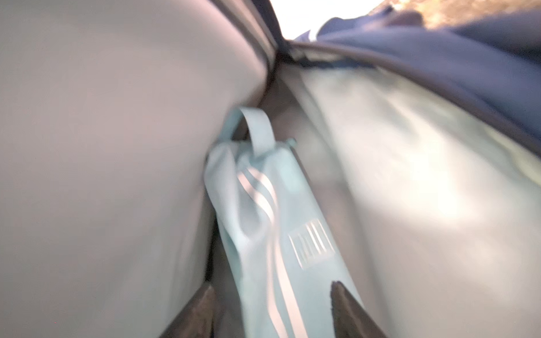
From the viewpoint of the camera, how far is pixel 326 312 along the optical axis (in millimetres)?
117

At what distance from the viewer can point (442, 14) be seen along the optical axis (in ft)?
0.673

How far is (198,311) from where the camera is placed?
0.073 metres

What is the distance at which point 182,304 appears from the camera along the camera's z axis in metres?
0.163

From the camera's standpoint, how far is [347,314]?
7.2 cm

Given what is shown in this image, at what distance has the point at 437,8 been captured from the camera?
21.2 cm

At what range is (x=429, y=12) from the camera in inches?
8.59

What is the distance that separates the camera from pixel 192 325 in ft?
0.224
